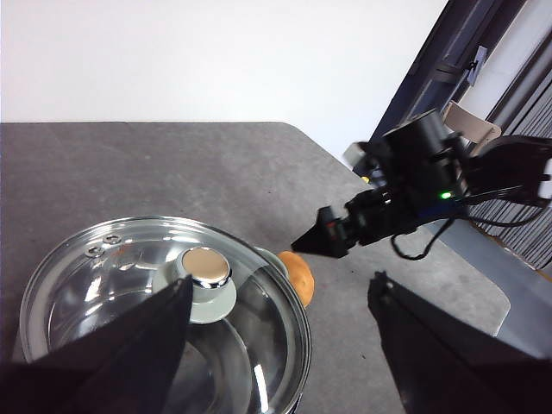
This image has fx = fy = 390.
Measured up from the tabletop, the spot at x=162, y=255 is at 11.9 centimetres.
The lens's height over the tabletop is 41.2 centimetres.
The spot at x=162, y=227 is 13.8 centimetres above the tabletop.
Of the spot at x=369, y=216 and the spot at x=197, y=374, the spot at x=369, y=216 is higher.
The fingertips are 32.4 centimetres off the tabletop.
